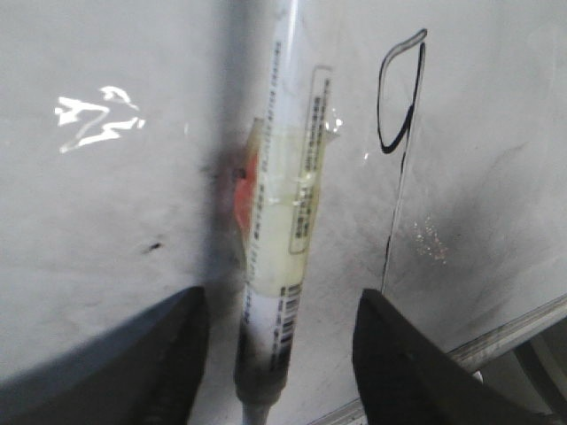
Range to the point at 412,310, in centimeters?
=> 20.5 cm
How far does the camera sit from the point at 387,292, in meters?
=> 0.187 m
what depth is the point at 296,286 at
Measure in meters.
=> 0.112 m
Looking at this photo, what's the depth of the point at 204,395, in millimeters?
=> 137 mm
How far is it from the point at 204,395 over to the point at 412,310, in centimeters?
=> 10.9 cm
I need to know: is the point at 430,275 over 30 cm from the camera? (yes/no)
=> No
